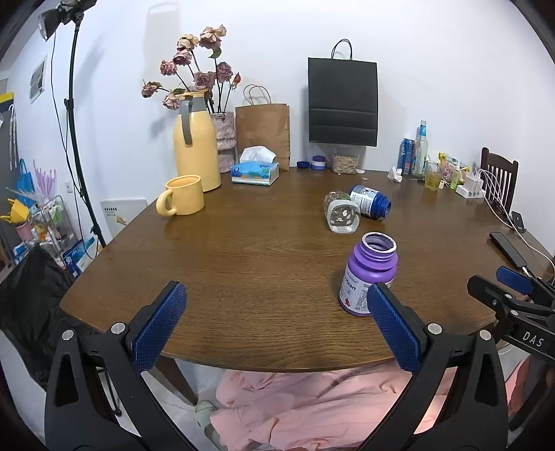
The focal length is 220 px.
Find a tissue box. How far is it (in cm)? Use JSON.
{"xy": [253, 172], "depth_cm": 64.5}
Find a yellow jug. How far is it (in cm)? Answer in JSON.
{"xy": [195, 144], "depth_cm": 54.5}
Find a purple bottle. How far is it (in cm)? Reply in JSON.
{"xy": [373, 260], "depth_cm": 21.0}
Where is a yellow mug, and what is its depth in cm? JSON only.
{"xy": [184, 190], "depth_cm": 46.4}
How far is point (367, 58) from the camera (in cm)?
62.3
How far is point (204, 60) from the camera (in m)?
0.66
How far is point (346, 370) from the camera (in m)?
0.26
